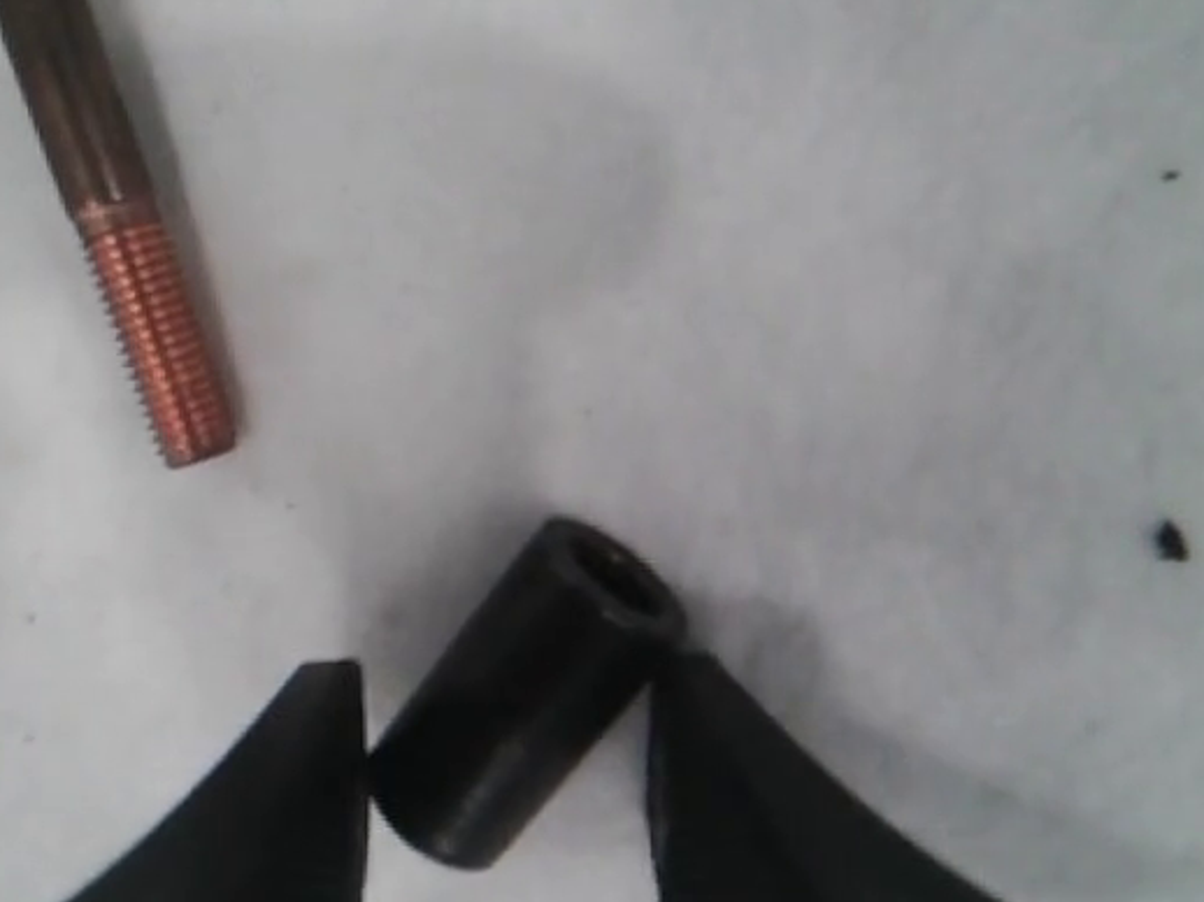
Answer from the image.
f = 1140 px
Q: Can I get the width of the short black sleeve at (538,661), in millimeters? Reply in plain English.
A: The true width of the short black sleeve at (538,661) is 17mm.
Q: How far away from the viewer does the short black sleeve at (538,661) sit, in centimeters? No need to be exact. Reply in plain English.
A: The distance from the camera to the short black sleeve at (538,661) is 11cm.
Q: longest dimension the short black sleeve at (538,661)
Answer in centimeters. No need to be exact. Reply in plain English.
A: The longest measurement of the short black sleeve at (538,661) is around 4cm.
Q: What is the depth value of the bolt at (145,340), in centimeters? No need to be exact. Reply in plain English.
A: The bolt at (145,340) sits 12cm from the camera.
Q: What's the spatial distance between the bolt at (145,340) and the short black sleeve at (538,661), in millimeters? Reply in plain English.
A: The segment joining the bolt at (145,340) and the short black sleeve at (538,661) has a length of 54mm.
